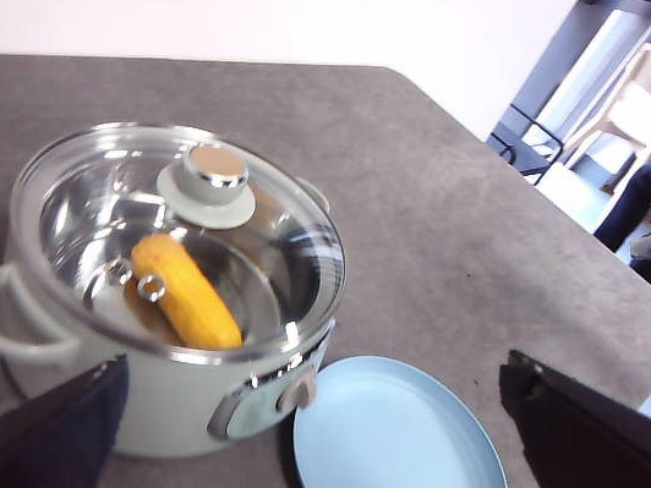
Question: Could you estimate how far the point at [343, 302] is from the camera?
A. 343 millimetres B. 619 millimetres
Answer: B

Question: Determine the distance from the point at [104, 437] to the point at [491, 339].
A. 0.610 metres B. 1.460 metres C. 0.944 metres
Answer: A

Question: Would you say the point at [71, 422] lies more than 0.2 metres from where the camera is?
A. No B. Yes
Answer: A

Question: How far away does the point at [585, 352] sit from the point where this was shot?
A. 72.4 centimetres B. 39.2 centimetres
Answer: A

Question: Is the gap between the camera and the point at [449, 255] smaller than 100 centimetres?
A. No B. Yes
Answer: B

